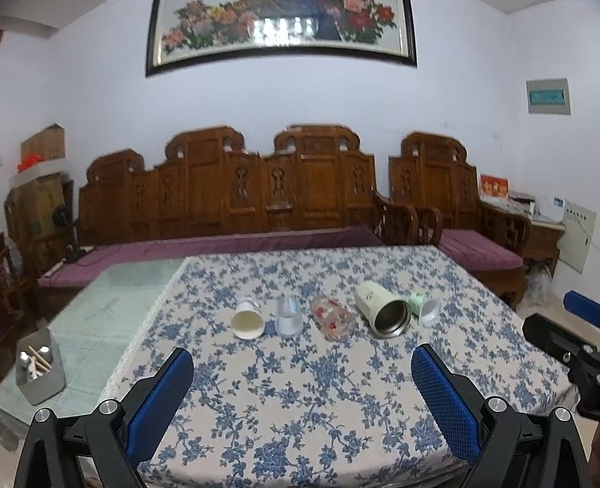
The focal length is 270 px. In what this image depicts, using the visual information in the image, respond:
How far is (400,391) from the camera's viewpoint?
1.273 ft

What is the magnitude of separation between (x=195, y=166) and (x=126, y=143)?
0.597m

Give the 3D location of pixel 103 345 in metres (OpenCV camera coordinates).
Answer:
(-0.474, 0.227, 0.493)

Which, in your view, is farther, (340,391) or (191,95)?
(191,95)

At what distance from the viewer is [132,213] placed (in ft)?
5.174

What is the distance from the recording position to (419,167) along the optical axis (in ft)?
5.325

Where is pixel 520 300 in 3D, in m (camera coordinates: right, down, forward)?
(1.332, 0.298, 1.221)

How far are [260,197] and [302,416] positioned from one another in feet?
4.564

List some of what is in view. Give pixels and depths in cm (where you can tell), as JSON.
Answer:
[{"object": "floral tablecloth", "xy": [303, 396], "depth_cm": 39.4}, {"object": "green glass tabletop", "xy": [104, 316]}, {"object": "cream steel-lined tumbler", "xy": [381, 308], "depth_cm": 50.1}, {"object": "white paper cup", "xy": [247, 319], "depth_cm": 53.2}, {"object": "small green cup", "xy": [424, 307], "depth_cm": 55.8}, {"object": "clear plastic cup", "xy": [289, 316]}]

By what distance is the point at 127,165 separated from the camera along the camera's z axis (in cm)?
153.9

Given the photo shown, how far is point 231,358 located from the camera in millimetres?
480

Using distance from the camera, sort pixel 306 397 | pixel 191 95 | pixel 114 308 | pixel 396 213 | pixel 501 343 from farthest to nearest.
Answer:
pixel 191 95
pixel 396 213
pixel 114 308
pixel 501 343
pixel 306 397

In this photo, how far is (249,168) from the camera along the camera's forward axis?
1594 mm

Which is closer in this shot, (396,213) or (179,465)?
(179,465)

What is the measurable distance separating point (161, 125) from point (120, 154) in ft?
1.194

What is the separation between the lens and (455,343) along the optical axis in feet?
1.600

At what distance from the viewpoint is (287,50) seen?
1.415 metres

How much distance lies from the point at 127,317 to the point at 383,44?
1997 millimetres
